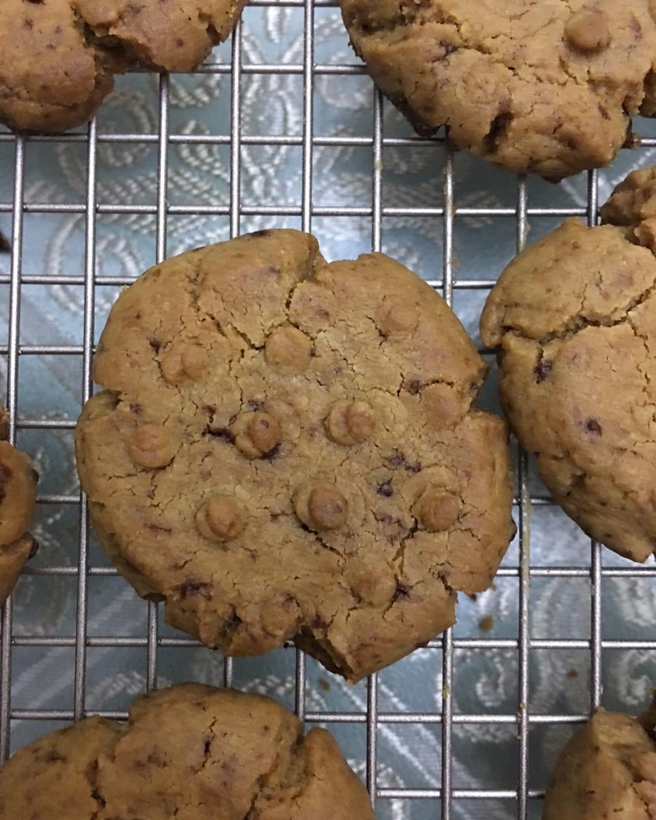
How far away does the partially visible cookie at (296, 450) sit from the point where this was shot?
19.6 cm
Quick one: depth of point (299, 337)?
19.6 cm
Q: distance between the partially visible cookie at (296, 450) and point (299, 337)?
1.9 cm
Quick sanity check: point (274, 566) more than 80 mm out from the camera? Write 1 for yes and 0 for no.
1
